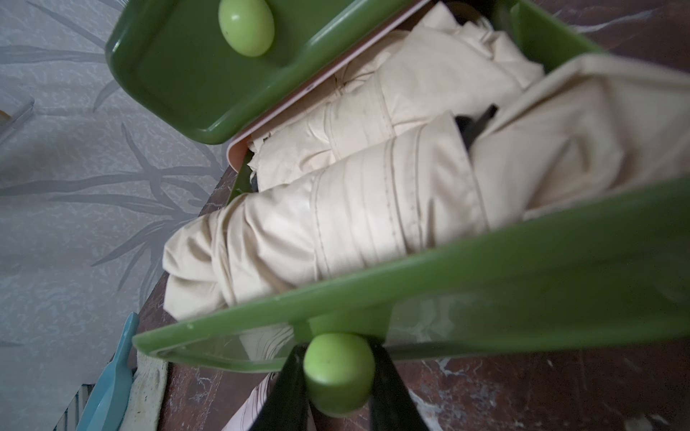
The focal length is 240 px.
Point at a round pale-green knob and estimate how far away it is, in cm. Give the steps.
Location: (339, 356)
Opposite edges: (305, 375), (373, 375)
Span in the image = 373 − 305 = 68 px
Real span ≈ 2.0 cm
Depth = focal length × real span / span in the image = 240 × 2.0 / 68 = 7.1 cm
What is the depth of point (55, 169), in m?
0.486
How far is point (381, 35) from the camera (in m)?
0.120
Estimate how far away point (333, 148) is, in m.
0.113
